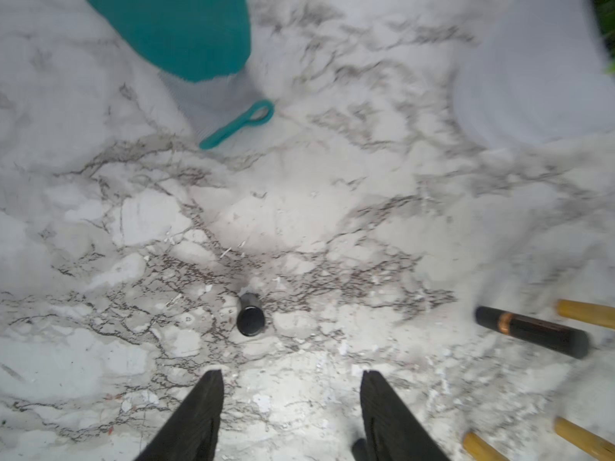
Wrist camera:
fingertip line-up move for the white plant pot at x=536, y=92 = 17 cm to the right, 9 cm up
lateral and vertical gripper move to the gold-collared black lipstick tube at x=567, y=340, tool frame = 21 cm to the right, 6 cm down
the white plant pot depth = 18 cm
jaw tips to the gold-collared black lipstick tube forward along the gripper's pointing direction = 8 cm
